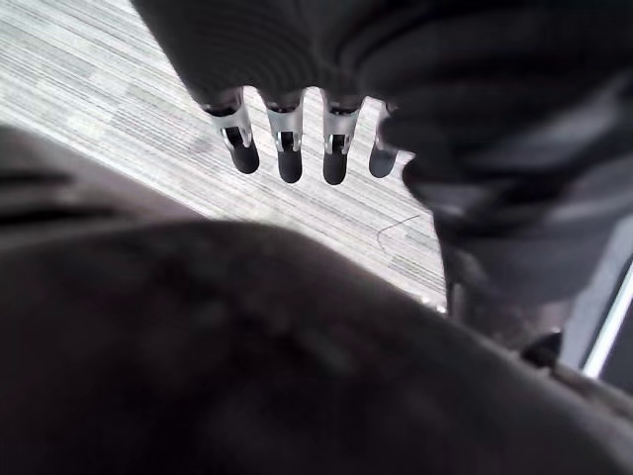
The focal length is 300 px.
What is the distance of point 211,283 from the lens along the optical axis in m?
0.08

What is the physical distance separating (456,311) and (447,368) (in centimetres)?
2.4

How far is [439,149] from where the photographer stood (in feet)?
0.20

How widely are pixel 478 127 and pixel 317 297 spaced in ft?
0.19

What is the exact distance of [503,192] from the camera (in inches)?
2.45

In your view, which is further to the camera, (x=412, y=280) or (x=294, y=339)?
(x=412, y=280)

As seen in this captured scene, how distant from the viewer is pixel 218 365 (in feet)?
0.22

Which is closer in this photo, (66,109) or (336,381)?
(336,381)

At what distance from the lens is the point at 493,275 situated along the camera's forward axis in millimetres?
75

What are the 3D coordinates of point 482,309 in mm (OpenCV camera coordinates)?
(44, 17, 83)

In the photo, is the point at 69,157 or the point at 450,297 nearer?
the point at 450,297

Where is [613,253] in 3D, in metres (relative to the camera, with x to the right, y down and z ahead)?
(0.473, 0.012, 0.490)

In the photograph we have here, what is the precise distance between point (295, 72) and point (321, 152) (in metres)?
0.55

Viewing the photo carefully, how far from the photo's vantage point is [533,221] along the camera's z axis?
2.49 inches

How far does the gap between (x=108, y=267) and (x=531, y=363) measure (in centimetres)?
11.7

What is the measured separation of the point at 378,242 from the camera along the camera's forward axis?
603 mm

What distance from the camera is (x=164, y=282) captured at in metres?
0.08

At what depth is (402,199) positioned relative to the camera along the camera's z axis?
2.000 ft

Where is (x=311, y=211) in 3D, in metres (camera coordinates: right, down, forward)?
(-0.028, -0.071, 0.601)

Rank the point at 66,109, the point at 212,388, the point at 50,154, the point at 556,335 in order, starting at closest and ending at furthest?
the point at 212,388
the point at 556,335
the point at 50,154
the point at 66,109

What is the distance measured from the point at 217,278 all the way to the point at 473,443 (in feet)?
0.24

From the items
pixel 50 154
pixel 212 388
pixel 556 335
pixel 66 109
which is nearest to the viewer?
pixel 212 388
